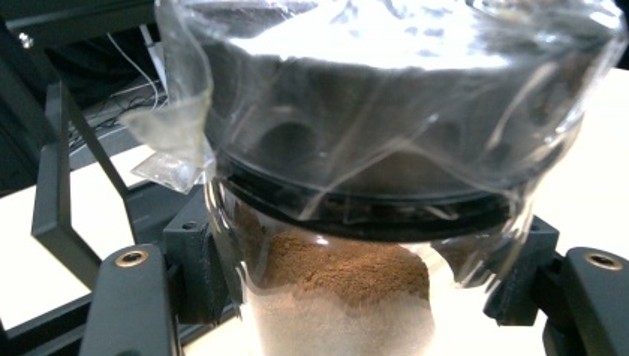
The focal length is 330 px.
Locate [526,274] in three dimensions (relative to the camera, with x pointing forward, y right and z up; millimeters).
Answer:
(76, 50, -23)

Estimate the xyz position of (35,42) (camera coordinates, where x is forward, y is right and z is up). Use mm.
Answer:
(243, -209, 102)

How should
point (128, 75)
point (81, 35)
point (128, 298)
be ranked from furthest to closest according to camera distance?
point (128, 75)
point (81, 35)
point (128, 298)

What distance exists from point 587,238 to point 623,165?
0.377ft

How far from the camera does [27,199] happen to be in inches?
15.15

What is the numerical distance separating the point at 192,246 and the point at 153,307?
0.02m

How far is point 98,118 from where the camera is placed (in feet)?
6.19

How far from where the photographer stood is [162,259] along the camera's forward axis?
0.07 metres

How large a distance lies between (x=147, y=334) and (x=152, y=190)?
321mm

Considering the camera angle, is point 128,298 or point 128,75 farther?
point 128,75

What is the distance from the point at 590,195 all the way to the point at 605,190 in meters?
0.02

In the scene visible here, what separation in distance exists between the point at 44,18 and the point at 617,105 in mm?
582

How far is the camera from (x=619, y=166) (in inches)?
11.80

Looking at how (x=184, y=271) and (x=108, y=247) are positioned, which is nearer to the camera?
(x=184, y=271)

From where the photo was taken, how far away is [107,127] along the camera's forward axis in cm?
180.1

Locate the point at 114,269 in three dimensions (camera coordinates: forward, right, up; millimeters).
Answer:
(67, -41, -19)

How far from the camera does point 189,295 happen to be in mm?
79

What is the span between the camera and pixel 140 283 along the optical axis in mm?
63

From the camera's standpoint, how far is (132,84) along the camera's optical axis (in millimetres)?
1922

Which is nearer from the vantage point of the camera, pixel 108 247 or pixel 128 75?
pixel 108 247

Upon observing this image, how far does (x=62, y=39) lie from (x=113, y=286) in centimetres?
27.6

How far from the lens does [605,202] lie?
0.27m

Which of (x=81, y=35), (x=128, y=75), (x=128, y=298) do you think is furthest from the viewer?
(x=128, y=75)
